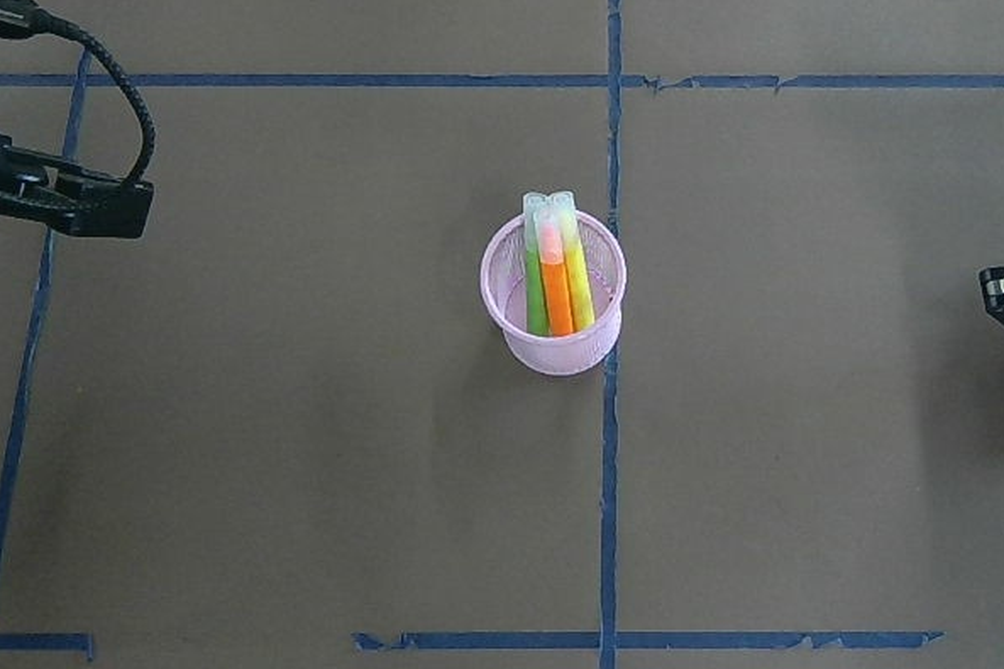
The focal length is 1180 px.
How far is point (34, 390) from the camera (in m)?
0.81
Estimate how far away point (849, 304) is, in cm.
83.8
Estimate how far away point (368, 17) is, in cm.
91.7
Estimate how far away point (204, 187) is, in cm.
86.3
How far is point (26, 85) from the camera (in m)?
0.89
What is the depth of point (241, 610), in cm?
76.1
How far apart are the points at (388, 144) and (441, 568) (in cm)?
30.8
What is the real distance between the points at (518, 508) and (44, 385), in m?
0.34
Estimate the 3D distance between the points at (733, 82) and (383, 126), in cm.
26.6
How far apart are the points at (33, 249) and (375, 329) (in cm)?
25.7
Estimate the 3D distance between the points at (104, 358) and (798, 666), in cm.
51.3
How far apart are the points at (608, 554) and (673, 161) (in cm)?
28.5
